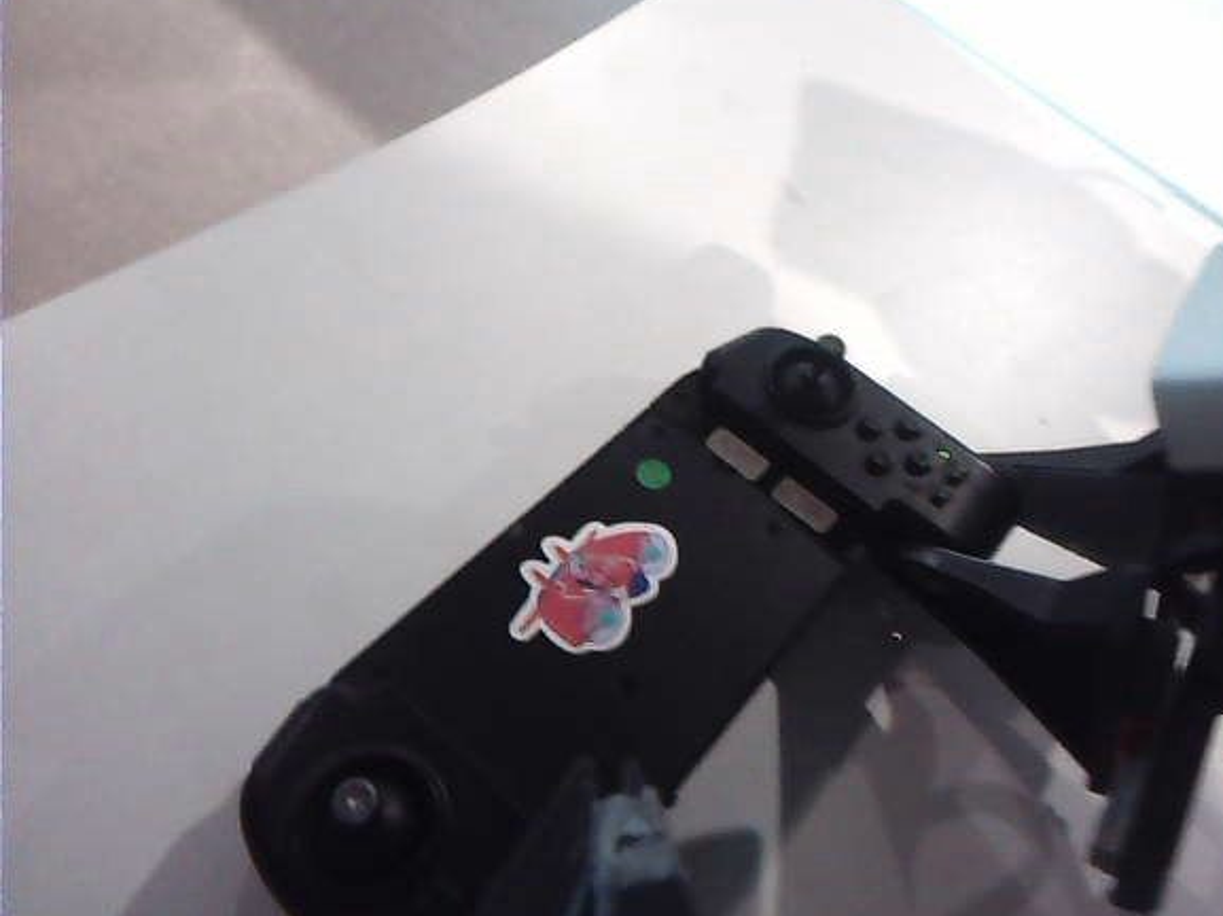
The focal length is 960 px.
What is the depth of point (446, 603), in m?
0.253
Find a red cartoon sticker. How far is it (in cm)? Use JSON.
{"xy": [594, 586], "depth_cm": 26.5}
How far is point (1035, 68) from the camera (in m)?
1.399
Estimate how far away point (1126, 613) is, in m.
0.240
